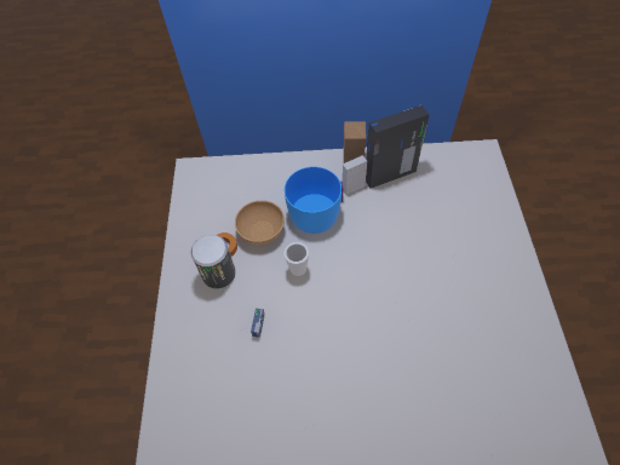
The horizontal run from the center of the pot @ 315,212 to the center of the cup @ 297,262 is 14.9 cm.
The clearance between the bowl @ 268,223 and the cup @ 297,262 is 5.2 cm.
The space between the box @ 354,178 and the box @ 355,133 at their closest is 3.1 cm.
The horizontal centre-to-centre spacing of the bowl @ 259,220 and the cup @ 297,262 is 13.1 cm.
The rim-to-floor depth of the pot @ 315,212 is 9.1 cm.
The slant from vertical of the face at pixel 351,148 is 0°.
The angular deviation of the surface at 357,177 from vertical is 0°.
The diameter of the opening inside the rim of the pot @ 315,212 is 12.2 cm.
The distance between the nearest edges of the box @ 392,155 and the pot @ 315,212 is 9.1 cm.
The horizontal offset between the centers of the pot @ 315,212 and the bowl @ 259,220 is 12.9 cm.
